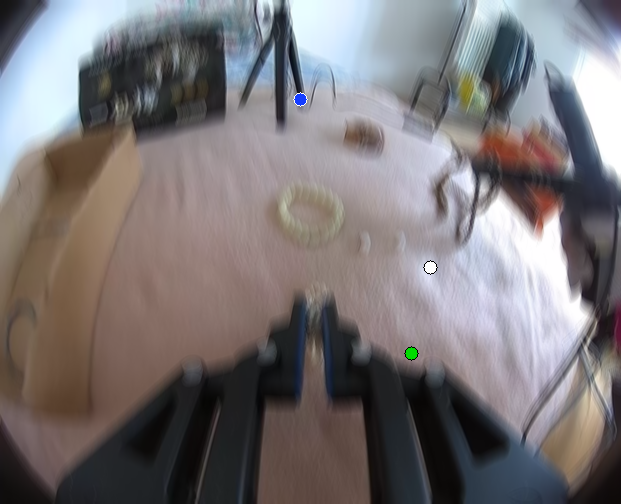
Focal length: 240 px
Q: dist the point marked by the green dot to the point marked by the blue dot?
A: 43.4 centimeters
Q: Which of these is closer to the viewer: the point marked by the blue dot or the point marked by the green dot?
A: the point marked by the green dot
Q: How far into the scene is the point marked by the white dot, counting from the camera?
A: 19.9 centimeters
